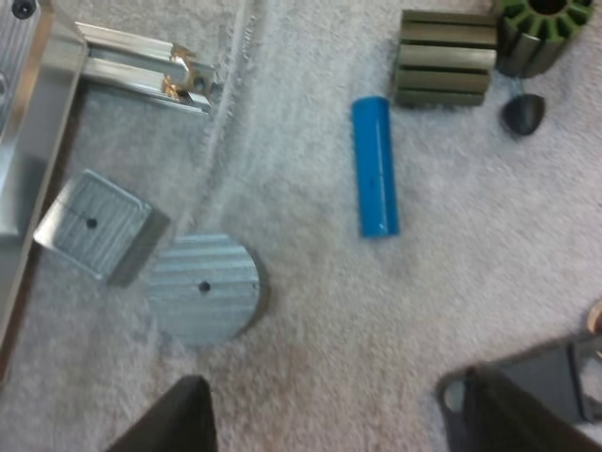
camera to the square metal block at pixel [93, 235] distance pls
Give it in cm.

25.5 centimeters

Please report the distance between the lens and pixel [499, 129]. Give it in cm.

27.6 centimeters

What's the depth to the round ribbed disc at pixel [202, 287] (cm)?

24.8 centimeters

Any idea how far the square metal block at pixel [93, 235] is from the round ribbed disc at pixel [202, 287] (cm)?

5.5 centimeters

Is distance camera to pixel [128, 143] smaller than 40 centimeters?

yes

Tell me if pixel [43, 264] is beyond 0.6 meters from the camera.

no

